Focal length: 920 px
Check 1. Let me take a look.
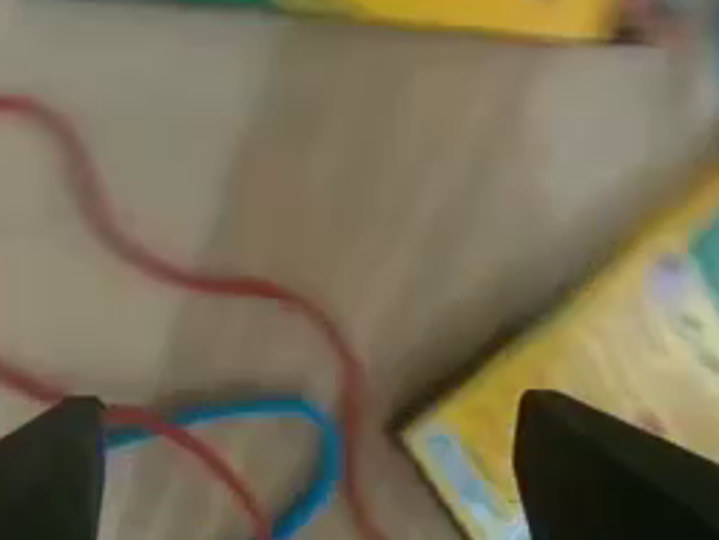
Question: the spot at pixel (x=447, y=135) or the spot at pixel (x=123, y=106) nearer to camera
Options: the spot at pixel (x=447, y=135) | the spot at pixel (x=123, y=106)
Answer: the spot at pixel (x=123, y=106)

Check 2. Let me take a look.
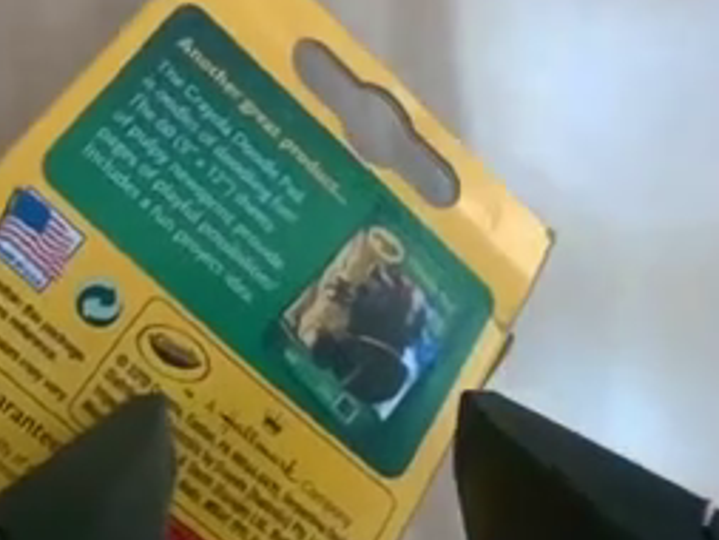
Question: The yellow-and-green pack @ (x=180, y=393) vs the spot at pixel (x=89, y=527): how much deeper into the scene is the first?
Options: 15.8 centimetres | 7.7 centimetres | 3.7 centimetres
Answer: 3.7 centimetres

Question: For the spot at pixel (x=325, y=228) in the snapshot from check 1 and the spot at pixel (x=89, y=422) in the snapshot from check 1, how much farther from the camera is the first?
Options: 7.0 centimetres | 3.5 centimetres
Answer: 7.0 centimetres

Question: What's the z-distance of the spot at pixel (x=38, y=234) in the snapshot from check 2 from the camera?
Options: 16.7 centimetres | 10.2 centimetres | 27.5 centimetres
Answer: 10.2 centimetres

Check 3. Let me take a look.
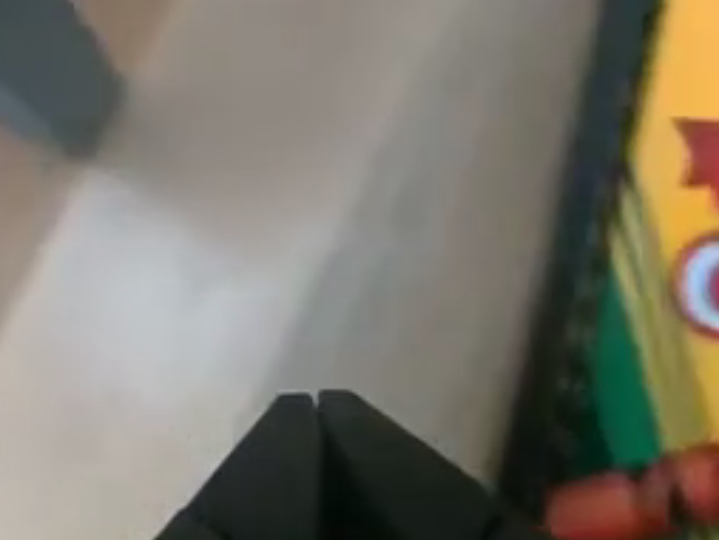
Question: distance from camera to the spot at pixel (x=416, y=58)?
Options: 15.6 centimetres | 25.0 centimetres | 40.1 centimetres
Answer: 15.6 centimetres

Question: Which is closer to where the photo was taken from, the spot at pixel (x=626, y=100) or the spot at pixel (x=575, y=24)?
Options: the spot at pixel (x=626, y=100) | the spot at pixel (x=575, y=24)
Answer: the spot at pixel (x=626, y=100)

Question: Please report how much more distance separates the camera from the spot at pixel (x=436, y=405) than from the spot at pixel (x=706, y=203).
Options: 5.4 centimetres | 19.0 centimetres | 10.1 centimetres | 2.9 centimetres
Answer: 2.9 centimetres

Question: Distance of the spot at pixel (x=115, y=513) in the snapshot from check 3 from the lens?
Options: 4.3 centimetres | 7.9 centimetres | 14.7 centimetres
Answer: 14.7 centimetres

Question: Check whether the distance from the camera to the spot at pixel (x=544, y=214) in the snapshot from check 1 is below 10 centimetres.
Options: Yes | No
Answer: No

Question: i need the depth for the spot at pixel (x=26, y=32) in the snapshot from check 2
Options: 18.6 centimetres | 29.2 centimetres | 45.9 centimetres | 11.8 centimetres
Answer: 11.8 centimetres

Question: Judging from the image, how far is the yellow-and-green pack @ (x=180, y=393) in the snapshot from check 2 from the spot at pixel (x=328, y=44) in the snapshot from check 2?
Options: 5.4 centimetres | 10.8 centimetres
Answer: 5.4 centimetres

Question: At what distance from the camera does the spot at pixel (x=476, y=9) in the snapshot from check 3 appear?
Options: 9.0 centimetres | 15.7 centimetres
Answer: 15.7 centimetres

